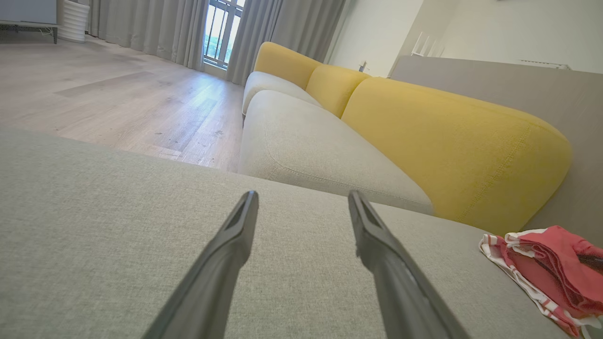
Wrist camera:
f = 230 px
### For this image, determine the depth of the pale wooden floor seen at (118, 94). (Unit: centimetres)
141.3 centimetres

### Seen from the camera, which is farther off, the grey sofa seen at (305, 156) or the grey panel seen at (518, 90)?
the grey panel

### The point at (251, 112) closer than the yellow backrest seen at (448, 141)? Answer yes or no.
no

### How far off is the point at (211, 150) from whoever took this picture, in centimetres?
120.4 centimetres

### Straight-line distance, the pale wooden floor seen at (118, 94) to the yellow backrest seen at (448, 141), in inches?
71.5 inches

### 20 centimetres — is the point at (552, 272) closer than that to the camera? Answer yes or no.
no

